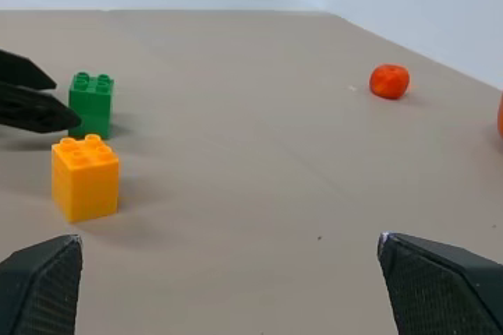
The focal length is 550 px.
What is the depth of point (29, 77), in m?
0.409
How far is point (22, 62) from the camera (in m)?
0.401
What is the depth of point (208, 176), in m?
0.395
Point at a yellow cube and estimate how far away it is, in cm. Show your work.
Pixel: (84, 165)
Edges: (85, 137), (85, 218)
Size in the image = 218 - 137 = 81 px
Real size ≈ 4.8 cm
Depth = focal length * real size / size in the image = 550 * 4.8 / 81 = 32.6 cm
